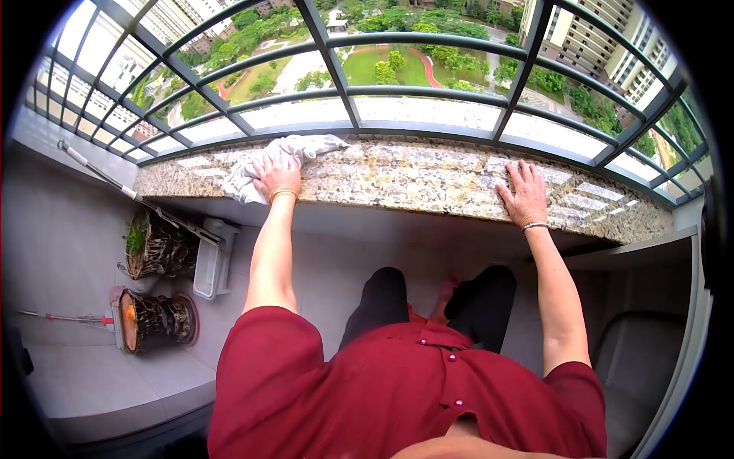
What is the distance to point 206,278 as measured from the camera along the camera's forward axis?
3.833 ft

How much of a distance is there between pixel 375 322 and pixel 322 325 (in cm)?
60.3

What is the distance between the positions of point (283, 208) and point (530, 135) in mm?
584

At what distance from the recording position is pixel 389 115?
503 millimetres

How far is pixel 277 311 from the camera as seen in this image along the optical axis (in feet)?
0.836

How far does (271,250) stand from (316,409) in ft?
0.843

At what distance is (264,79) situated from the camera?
7793mm

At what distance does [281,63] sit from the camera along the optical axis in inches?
322.65

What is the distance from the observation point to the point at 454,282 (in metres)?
0.976

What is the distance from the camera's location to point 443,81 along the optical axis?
738.3cm

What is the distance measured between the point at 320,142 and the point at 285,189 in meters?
0.138

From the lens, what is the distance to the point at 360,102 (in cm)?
52.4

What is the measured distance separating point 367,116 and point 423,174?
199 millimetres

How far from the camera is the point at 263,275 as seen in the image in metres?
0.314

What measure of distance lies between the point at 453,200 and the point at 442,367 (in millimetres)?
321

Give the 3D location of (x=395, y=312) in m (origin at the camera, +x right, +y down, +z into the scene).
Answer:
(0.105, 0.214, 0.631)

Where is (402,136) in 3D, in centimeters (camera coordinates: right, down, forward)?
(9.8, -22.1, 48.7)

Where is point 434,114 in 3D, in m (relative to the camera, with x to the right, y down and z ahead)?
(0.179, -0.284, 0.480)
